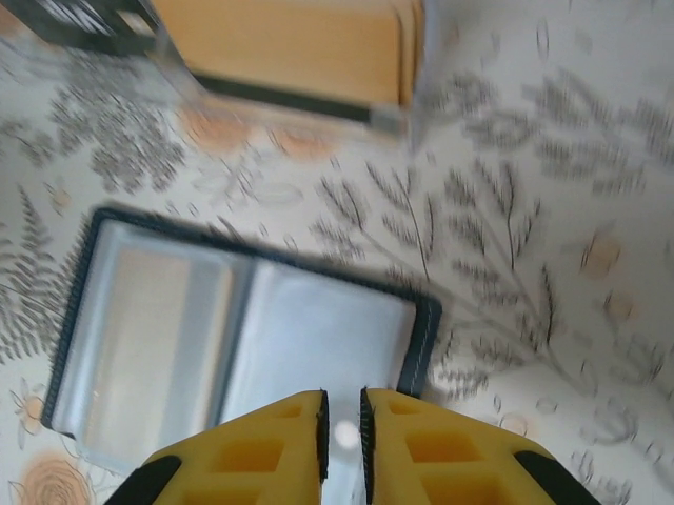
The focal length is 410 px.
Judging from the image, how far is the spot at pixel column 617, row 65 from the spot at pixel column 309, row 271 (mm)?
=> 135 millimeters
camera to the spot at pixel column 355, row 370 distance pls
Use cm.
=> 14.6 centimeters
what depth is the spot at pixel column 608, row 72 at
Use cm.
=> 14.5 centimeters
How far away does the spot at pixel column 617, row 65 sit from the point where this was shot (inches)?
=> 5.7 inches
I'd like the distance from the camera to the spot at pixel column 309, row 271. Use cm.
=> 16.3 centimeters
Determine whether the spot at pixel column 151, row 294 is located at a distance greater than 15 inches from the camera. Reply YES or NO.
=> NO
